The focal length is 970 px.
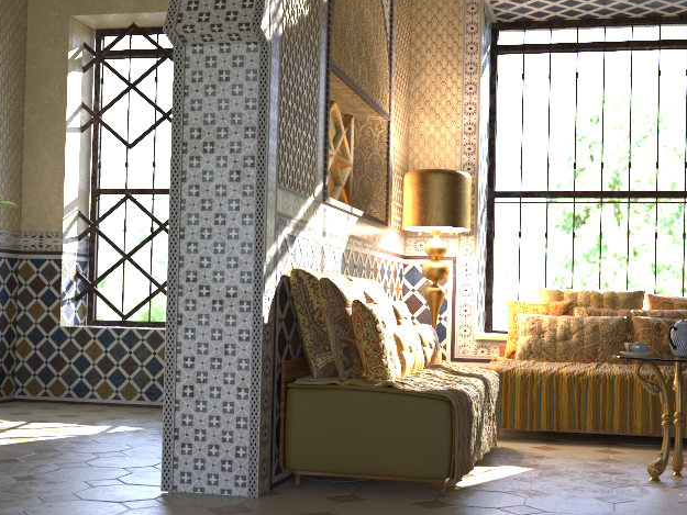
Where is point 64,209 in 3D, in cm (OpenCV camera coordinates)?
(-356, -61, 1270)

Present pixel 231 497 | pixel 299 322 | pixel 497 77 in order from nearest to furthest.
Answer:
pixel 231 497
pixel 299 322
pixel 497 77

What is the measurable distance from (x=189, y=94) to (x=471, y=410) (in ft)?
9.95

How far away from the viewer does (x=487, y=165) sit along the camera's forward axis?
478 inches

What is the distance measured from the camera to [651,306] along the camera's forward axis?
34.8ft

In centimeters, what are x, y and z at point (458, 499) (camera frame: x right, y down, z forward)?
(80, 167, 665)

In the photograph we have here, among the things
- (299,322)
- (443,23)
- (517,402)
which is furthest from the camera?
(443,23)

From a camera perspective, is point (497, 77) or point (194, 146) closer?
point (194, 146)

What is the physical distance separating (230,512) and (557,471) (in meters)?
3.03

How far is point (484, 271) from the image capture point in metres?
12.0

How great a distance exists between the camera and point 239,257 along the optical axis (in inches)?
264

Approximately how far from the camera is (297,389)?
22.8 feet

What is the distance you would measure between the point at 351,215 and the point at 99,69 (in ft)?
19.2

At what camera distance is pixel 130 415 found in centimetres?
1135

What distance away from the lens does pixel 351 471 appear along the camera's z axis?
6.80 metres

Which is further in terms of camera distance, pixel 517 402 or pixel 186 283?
pixel 517 402

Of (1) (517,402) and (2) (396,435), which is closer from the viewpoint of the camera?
(2) (396,435)

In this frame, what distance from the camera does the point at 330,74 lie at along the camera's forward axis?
8.21 meters

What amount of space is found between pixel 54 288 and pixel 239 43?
6.85 m

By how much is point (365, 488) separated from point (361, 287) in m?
2.00

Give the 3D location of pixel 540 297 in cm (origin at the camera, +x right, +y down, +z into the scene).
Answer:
(224, 45, 1095)

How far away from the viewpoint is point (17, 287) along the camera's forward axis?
12763mm

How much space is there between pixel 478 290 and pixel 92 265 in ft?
17.2
